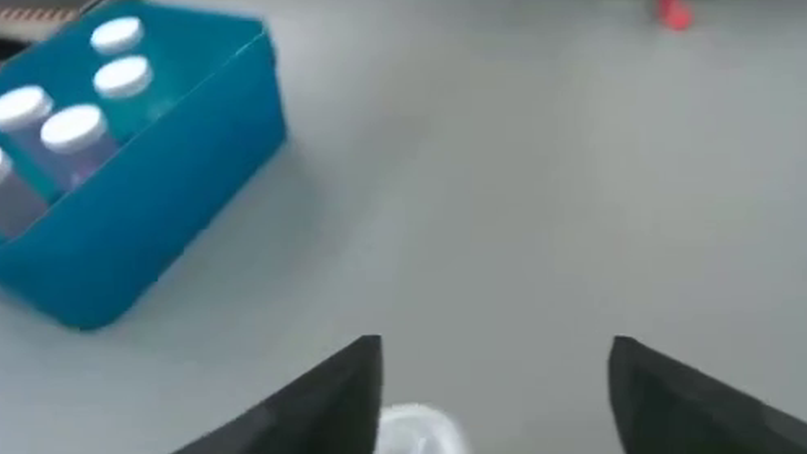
If an object sitting exactly at the photo's centre swapped places with the teal bin at (77, 269), which way would the teal bin at (77, 269) move, right or left? -> Right
With the camera turning leftward, would whatever is at the centre of the current view leave the shot later or earlier than the white-capped bottle at (77, 139)? -> Earlier
